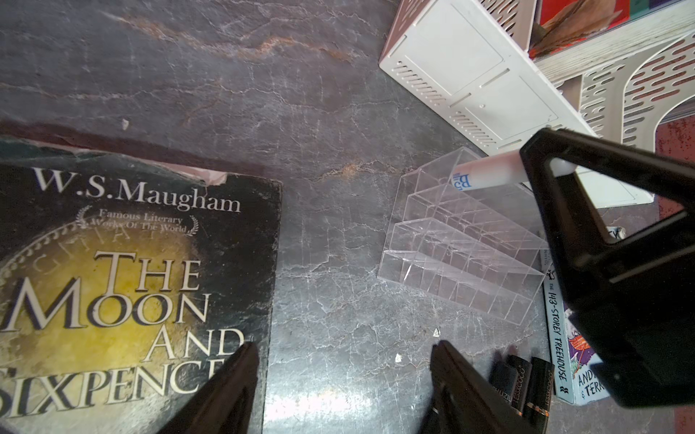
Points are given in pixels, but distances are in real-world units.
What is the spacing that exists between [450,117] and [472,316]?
0.20m

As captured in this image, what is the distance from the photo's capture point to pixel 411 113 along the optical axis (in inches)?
9.87

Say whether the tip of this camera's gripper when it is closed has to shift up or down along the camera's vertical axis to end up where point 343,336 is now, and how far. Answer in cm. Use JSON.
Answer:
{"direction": "down", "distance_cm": 4.1}

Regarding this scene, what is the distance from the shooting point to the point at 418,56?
0.21m

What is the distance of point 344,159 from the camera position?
0.21 metres

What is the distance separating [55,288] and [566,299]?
24.1 cm

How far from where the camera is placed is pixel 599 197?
29.1 cm

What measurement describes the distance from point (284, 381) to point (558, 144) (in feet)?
0.70

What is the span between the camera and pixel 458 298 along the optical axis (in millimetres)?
252

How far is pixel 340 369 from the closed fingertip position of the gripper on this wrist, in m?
0.12

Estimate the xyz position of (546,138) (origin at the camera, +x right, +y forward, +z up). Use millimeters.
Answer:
(102, 123, 37)

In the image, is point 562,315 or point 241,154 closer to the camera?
point 241,154

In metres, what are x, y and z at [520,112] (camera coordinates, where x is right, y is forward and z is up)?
(0.164, 0.227, 0.090)

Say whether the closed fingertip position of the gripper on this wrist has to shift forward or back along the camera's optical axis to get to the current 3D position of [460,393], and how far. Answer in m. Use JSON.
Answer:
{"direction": "back", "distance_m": 0.022}

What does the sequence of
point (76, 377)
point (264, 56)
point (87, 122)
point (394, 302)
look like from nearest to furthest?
1. point (76, 377)
2. point (87, 122)
3. point (264, 56)
4. point (394, 302)

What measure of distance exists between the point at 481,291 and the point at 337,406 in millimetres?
184

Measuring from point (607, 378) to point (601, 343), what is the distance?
0.042 feet

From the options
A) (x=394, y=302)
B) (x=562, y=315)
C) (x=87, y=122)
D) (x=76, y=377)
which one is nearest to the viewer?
(x=76, y=377)

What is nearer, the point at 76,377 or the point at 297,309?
the point at 76,377

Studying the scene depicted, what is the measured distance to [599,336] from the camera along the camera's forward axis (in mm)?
98

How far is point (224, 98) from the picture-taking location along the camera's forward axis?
0.580ft

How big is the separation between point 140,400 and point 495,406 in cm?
16.4

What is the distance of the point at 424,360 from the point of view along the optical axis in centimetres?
22.7

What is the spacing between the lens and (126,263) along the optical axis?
0.13 metres

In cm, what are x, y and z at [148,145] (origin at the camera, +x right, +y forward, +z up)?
(-12.5, 15.5, 4.1)

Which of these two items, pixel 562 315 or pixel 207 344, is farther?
pixel 562 315

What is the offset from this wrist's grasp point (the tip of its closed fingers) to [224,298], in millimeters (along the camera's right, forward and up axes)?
(-72, 51, 4)
